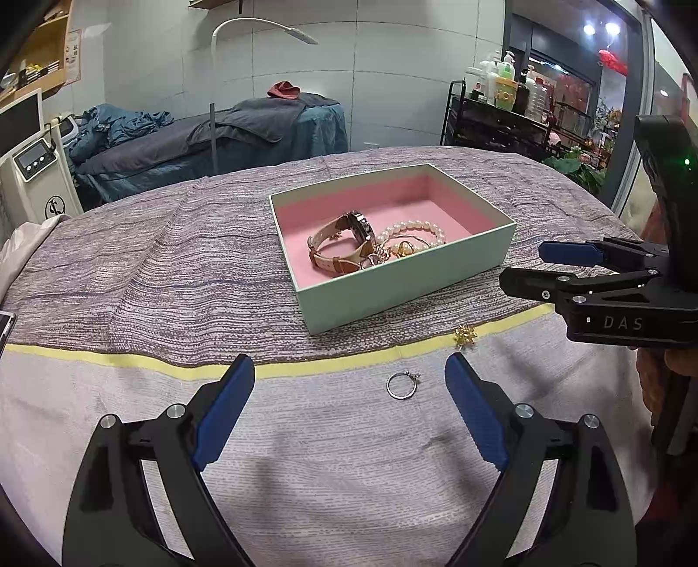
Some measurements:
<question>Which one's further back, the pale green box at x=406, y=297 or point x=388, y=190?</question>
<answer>Point x=388, y=190.</answer>
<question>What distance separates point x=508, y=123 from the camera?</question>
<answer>26.5in.</answer>
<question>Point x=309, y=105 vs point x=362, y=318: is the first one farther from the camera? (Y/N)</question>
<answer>Y.</answer>
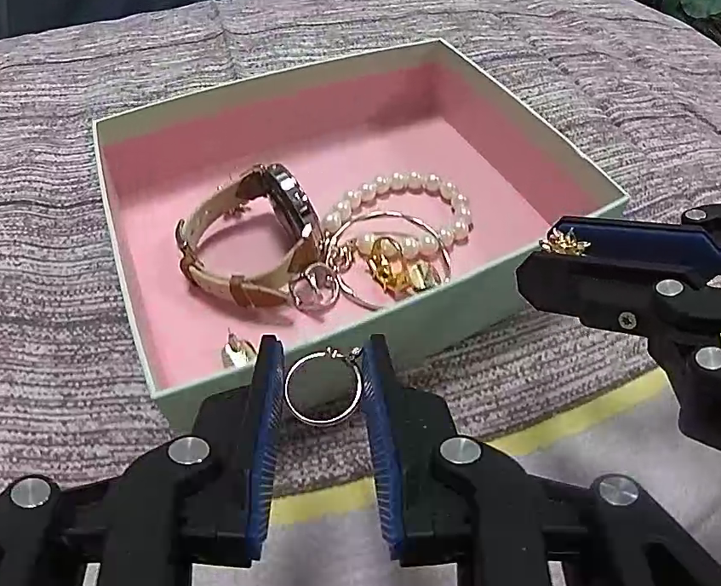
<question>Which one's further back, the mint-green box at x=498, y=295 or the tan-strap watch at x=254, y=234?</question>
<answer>The tan-strap watch.</answer>
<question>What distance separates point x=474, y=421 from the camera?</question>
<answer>7.5in.</answer>
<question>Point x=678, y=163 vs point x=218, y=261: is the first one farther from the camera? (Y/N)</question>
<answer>Y.</answer>
